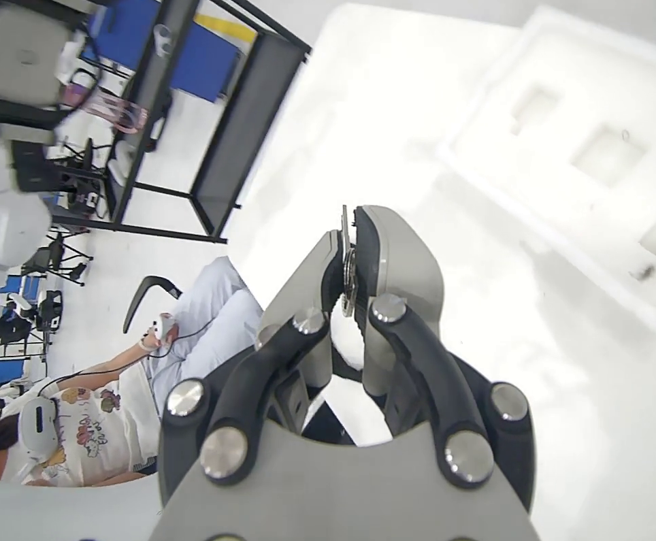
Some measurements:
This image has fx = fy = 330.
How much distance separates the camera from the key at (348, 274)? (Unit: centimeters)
12.0 centimeters from the camera.
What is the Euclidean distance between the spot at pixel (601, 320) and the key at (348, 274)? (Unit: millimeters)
It's about 323 millimeters.
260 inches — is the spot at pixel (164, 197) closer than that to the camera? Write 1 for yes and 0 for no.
1
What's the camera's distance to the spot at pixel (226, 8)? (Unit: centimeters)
The spot at pixel (226, 8) sits about 103.3 centimeters away.
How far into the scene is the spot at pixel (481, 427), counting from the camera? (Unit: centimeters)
That's 6.3 centimeters.
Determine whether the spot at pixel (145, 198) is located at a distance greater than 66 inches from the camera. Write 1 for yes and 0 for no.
1
